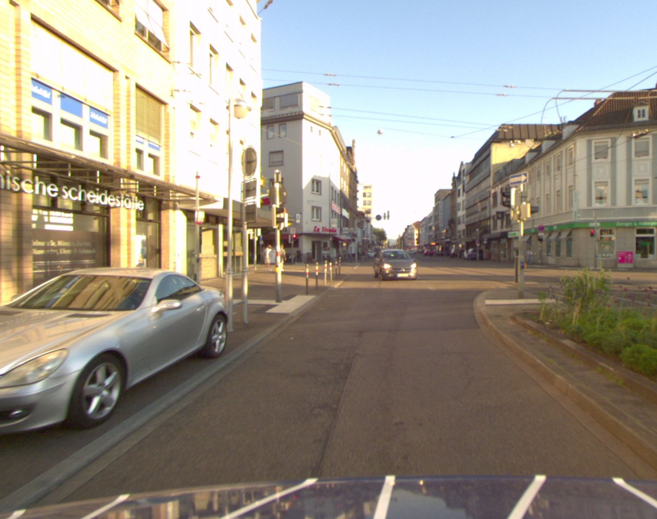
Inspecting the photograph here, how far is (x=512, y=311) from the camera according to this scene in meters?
10.2

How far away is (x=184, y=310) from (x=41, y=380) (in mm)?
2279

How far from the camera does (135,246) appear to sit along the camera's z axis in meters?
14.2

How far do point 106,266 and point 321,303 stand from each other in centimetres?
592

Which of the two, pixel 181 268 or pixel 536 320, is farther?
pixel 181 268

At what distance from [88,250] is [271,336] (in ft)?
21.1

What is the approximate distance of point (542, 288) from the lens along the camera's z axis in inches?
627

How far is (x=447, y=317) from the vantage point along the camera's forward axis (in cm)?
993

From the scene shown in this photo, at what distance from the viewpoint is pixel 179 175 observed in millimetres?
16334

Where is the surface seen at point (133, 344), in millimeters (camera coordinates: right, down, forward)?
(-1890, 846, 4778)

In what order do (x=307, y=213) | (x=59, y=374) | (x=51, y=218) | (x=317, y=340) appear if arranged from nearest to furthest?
(x=59, y=374) < (x=317, y=340) < (x=51, y=218) < (x=307, y=213)

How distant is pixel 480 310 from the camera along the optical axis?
1060 centimetres

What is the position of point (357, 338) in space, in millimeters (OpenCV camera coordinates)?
(592, 1487, 8315)

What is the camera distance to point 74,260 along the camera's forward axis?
1201 centimetres

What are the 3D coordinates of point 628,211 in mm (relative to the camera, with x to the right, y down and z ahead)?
(24199, -3834, 32422)

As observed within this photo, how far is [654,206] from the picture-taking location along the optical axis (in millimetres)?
31435

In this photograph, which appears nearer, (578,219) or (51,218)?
(51,218)

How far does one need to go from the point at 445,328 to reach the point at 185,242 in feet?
36.9

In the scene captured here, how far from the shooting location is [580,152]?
1347 inches

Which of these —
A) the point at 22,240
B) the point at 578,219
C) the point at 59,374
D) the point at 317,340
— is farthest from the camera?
the point at 578,219

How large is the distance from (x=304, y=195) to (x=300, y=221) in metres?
2.88

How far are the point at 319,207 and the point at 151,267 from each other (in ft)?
123

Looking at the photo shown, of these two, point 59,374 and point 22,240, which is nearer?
point 59,374
